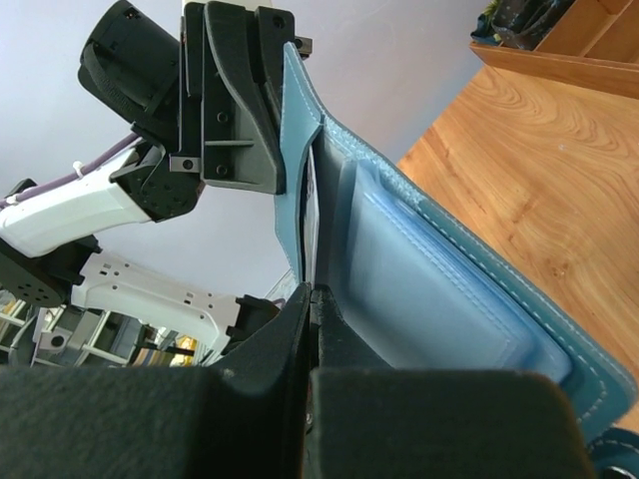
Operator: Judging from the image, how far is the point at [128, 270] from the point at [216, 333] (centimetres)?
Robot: I'd say 13.4 centimetres.
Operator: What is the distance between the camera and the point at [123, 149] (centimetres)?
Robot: It's about 40.6 centimetres away.
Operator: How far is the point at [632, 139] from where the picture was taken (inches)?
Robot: 14.9 inches, roughly.
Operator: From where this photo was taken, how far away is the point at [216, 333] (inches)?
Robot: It's roughly 21.8 inches from the lens.
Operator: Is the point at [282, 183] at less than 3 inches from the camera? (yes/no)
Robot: No.
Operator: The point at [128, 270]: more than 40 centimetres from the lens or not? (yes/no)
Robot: Yes.
